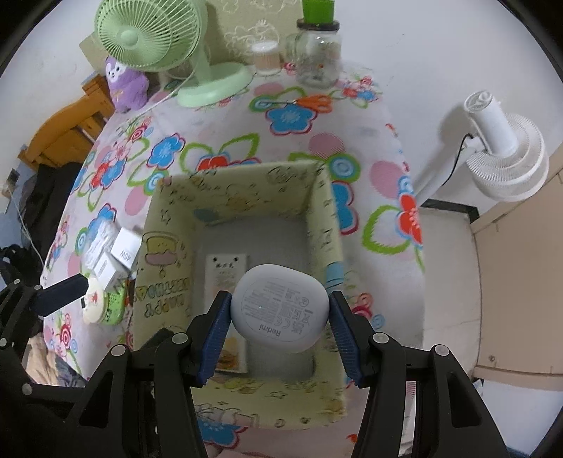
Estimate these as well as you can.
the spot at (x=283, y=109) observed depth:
32 centimetres
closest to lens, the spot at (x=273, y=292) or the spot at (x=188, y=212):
the spot at (x=273, y=292)
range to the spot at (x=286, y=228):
24 centimetres
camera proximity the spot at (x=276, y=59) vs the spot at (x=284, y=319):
the spot at (x=284, y=319)
